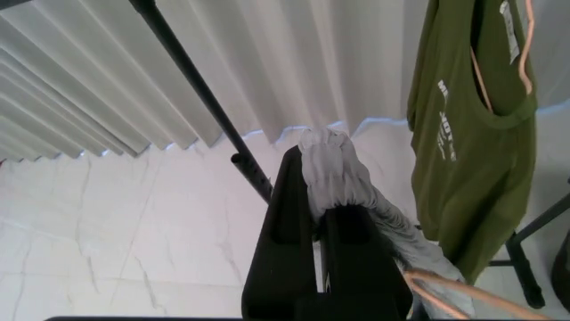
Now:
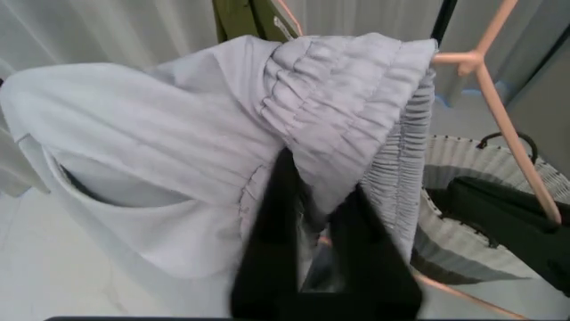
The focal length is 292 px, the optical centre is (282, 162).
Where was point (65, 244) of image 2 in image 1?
[194, 197]
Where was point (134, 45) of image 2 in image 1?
[278, 20]
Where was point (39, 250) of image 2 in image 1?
[175, 198]
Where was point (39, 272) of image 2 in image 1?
[174, 216]
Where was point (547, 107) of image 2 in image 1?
out of view
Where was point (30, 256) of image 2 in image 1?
[169, 201]
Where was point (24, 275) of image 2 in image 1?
[164, 216]
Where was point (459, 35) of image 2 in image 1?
out of view
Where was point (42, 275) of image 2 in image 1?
[176, 220]
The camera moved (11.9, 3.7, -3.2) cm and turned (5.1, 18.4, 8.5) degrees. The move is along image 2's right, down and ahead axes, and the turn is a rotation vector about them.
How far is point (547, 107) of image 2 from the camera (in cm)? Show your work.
Same point in image 1: out of view, so can't triangulate
Depth ~ 139.4 cm
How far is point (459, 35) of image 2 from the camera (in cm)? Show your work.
Same point in image 1: out of view, so can't triangulate
Depth ~ 127.0 cm
